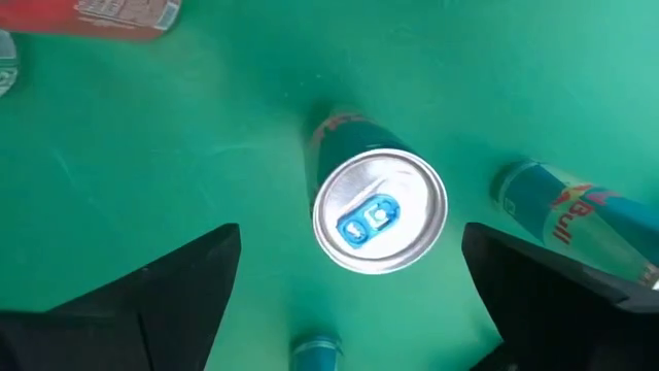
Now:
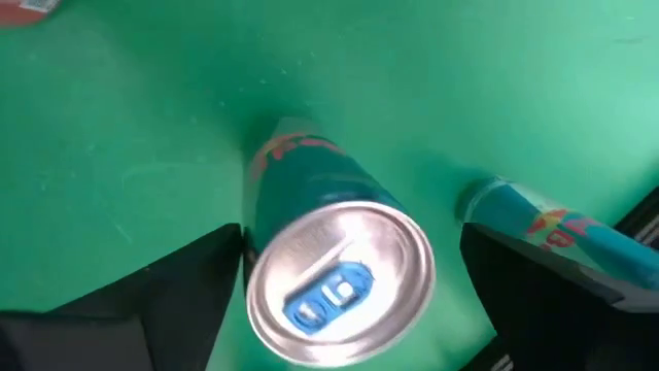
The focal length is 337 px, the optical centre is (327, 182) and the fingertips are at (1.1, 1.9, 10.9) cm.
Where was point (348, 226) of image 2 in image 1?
[382, 168]
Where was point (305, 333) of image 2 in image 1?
[352, 247]
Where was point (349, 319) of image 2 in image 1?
[383, 240]
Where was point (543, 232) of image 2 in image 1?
[566, 203]
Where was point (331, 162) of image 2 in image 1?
[372, 129]
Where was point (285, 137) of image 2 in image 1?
[338, 116]
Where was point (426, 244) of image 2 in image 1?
[441, 186]
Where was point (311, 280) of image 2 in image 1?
[356, 207]
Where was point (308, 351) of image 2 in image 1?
[354, 263]
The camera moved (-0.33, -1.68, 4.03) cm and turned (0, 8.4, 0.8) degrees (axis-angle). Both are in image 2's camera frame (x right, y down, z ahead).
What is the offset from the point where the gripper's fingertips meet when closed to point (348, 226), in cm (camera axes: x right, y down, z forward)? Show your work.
Match in image 1: (382, 168)
Lens distortion: small
With the camera's turn undone = (382, 168) rotated by (0, -8.4, -0.8) degrees = (332, 168)
Disparity in y = 168 - 226 = -58 px
Pixels from centre = 168 - 182 = -14 px
Depth = (focal length * move down - pixels from centre * move ahead) / disparity = (337 * (-1.68) - (-14) * 4.03) / (-58) = (-566.16 - (-56.42)) / (-58) = -509.74 / (-58) = 8.8 cm
Right of the camera = (x - centre x) * depth / focal length = (348 - 327) * 8.8 / 337 = 0.5 cm
Down from the camera = (y - centre y) * depth / focal length = (226 - 182) * 8.8 / 337 = 1.1 cm
Offset = (right, down, depth) - fingertips = (0.5, 1.1, 8.8) - (1.1, 1.9, 10.9) = (-0.6, -0.8, -2.1) cm
Between the fingers? maybe
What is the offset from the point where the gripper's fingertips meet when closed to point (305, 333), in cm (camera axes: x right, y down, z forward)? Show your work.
Match in image 1: (352, 247)
Lens distortion: small
With the camera's turn undone = (352, 247) rotated by (0, -8.4, -0.8) degrees = (303, 247)
Disparity in y = 247 - 333 = -86 px
Pixels from centre = 247 - 182 = 65 px
Depth = (focal length * move down - pixels from centre * move ahead) / disparity = (337 * (-1.68) - 65 * 4.03) / (-86) = (-566.16 - 261.95) / (-86) = -828.11 / (-86) = 9.6 cm
Right of the camera = (x - centre x) * depth / focal length = (305 - 327) * 9.6 / 337 = -0.6 cm
Down from the camera = (y - centre y) * depth / focal length = (333 - 182) * 9.6 / 337 = 4.3 cm
Offset = (right, down, depth) - fingertips = (-0.6, 4.3, 9.6) - (1.1, 1.9, 10.9) = (-1.7, 2.4, -1.3) cm
Between the fingers? no
